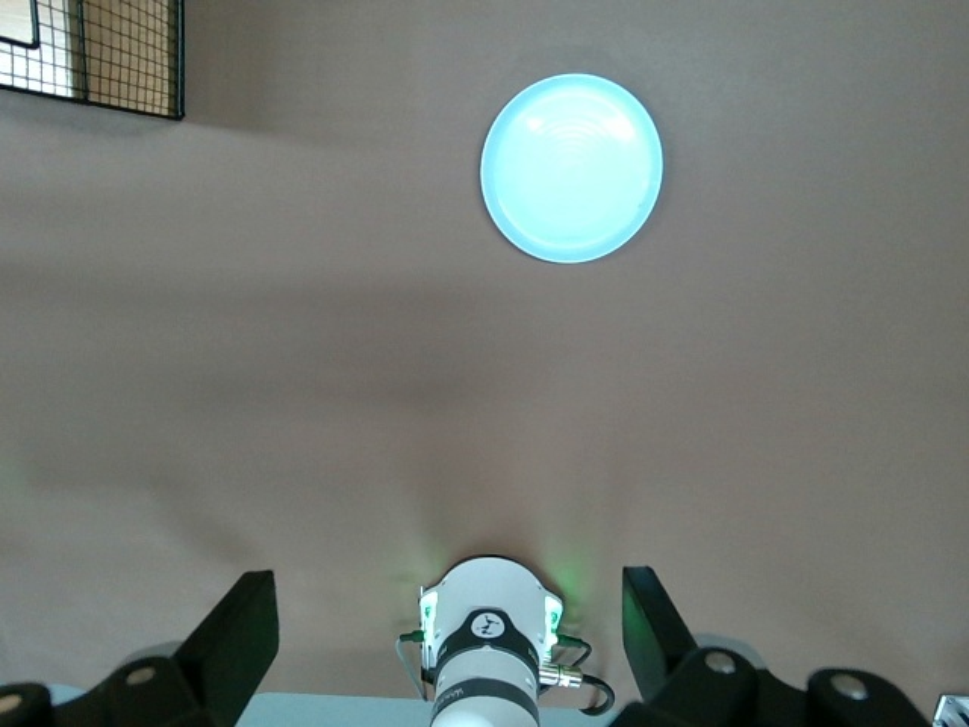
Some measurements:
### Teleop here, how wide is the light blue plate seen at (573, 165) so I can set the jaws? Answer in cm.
18.3 centimetres.

